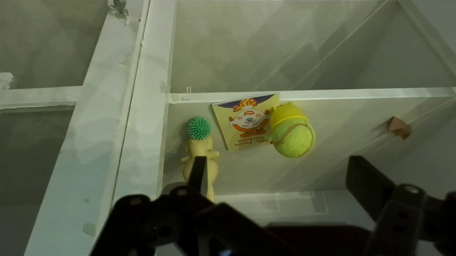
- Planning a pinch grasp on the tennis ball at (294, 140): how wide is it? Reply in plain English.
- From the image, the width of the tennis ball at (294, 140) is estimated at 6.0 centimeters.
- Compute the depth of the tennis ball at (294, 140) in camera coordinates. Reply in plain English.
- The range from the camera to the tennis ball at (294, 140) is 36.8 centimeters.
